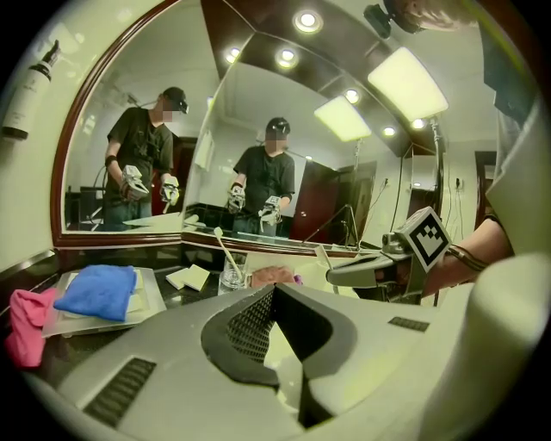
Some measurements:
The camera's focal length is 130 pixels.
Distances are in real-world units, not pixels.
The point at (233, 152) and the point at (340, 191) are 1.9 meters apart.
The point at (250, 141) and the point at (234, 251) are 1.8 meters apart.
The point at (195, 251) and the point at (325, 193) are 2.2 meters apart.
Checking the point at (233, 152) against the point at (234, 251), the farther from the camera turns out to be the point at (233, 152).
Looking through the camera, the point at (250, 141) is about 1.7 meters away.
